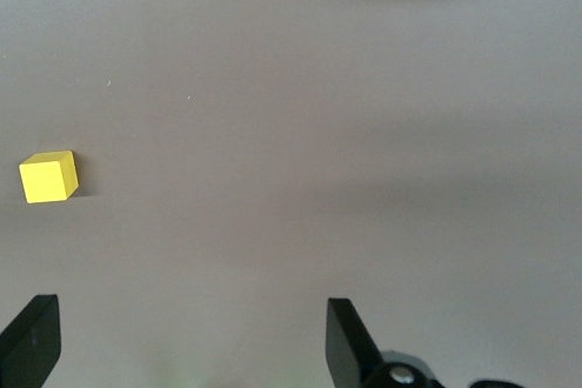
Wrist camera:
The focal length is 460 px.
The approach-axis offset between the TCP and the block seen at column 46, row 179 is 0.378 m.
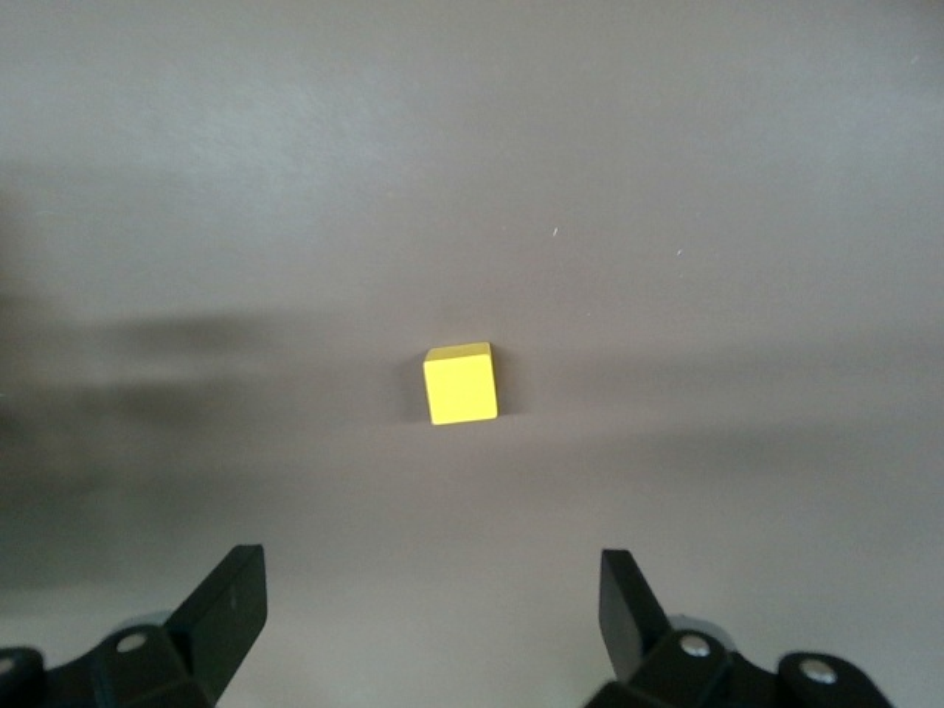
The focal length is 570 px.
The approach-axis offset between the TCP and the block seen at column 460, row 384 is 0.259 m.
